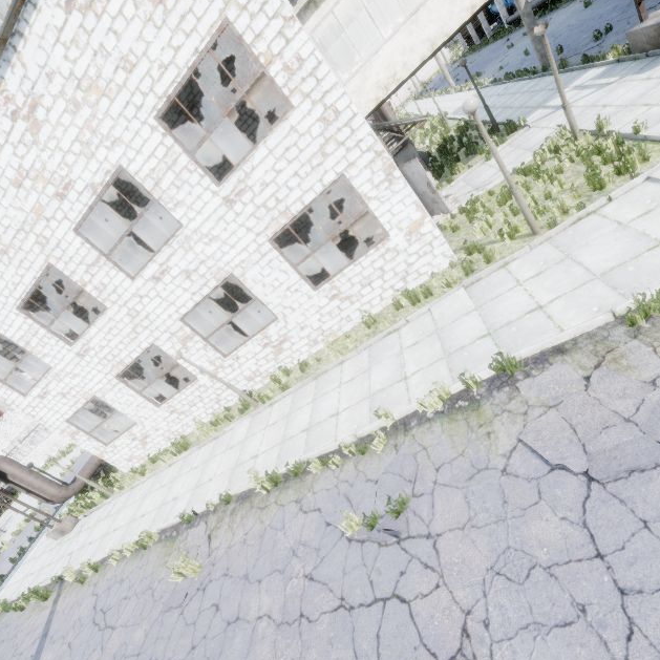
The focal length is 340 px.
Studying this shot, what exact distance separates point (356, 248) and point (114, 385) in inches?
478

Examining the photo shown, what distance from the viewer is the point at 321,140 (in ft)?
27.3

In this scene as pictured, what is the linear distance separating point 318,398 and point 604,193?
8390mm

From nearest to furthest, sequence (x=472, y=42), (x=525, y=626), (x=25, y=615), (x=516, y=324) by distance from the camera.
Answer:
(x=525, y=626) < (x=516, y=324) < (x=25, y=615) < (x=472, y=42)

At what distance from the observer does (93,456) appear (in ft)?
65.8

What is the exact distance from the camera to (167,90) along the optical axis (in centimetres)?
805

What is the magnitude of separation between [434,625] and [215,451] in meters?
9.40

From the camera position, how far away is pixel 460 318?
305 inches

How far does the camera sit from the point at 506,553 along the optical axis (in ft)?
13.2

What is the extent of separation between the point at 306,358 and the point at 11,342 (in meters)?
15.1

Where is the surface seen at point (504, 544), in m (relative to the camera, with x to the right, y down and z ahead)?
(2.13, 2.62, 4.10)

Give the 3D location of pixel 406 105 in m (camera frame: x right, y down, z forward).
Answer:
(14.92, -43.64, 65.10)

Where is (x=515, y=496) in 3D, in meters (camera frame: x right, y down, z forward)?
(2.43, 2.18, 4.38)

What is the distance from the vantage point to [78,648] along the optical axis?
29.1 ft

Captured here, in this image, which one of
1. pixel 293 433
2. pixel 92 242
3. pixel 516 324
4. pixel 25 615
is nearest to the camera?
pixel 516 324

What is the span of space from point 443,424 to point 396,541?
2.04 m

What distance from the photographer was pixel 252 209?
9.40 metres

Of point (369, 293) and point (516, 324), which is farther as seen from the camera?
point (369, 293)

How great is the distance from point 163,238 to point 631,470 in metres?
22.2

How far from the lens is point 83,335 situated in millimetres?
12470

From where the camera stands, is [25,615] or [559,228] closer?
[559,228]

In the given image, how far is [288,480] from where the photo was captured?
7878mm

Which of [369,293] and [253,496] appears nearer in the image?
[253,496]
